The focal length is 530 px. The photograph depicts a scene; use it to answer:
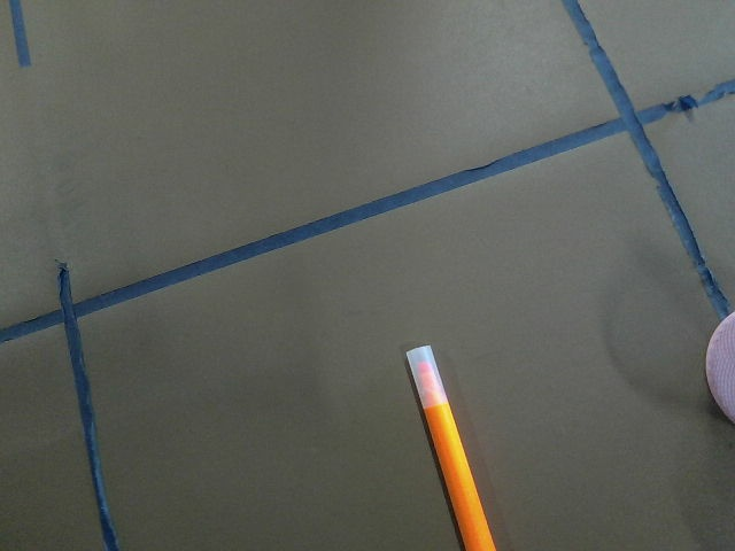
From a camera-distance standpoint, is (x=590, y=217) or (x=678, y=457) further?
(x=590, y=217)

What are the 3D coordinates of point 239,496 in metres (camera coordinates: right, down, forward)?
(-0.080, 0.135, 0.331)

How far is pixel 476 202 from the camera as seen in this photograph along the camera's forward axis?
35.0 centimetres

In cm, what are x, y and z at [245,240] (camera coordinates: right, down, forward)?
(-8.4, -2.6, 36.6)

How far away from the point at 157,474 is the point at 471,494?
196mm

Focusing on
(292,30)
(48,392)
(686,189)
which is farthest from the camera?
(292,30)

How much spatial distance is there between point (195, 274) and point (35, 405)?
0.140 metres

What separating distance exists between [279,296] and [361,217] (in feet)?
0.249

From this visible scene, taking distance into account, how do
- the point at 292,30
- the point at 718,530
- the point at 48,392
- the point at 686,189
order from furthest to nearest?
the point at 292,30, the point at 48,392, the point at 686,189, the point at 718,530

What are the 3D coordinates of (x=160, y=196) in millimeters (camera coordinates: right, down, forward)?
(-148, -58, 382)

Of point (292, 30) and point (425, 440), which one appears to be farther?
point (292, 30)

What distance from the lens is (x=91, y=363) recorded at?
0.362 m

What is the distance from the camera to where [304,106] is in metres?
0.382

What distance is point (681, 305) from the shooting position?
32.1 centimetres

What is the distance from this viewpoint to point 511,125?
359mm

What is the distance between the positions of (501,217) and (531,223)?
0.063 feet

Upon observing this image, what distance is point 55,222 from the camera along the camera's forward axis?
1.274ft

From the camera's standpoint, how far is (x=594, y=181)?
343mm

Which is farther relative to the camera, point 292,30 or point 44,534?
point 292,30

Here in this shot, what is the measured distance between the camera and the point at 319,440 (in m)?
0.332

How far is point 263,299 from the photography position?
35.6 cm

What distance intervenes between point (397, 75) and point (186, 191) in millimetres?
171

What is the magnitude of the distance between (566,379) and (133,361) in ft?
0.915
